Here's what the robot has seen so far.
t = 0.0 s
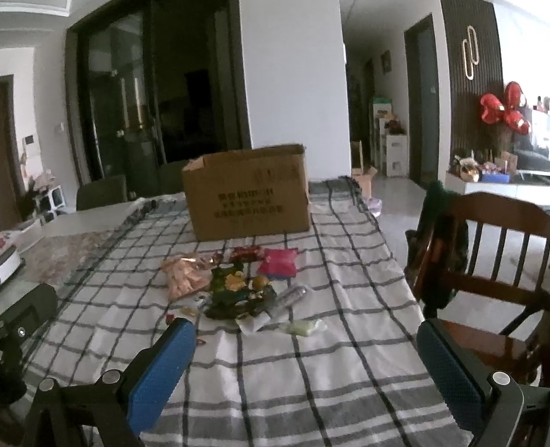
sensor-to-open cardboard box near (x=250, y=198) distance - 1.6 feet
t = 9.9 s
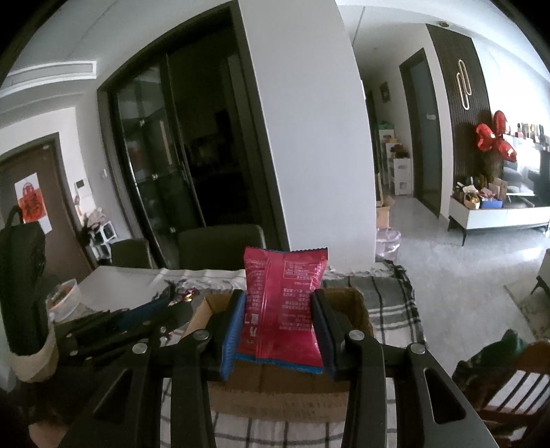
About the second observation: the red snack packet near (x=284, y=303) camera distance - 0.4 feet
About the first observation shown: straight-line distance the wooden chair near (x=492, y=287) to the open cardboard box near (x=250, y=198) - 1.7 feet
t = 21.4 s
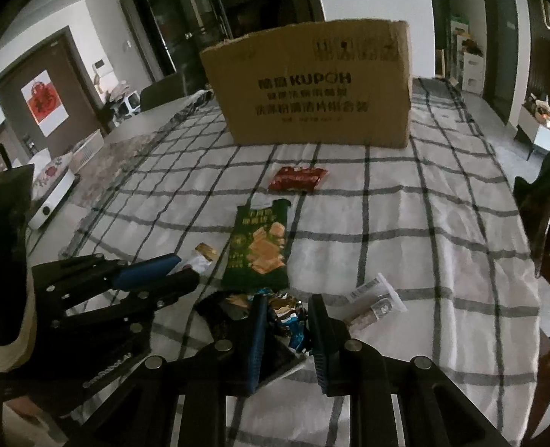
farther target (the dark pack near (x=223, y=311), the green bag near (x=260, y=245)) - the green bag
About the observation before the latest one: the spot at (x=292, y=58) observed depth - 2.9 feet
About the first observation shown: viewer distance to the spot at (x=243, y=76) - 4.8 feet
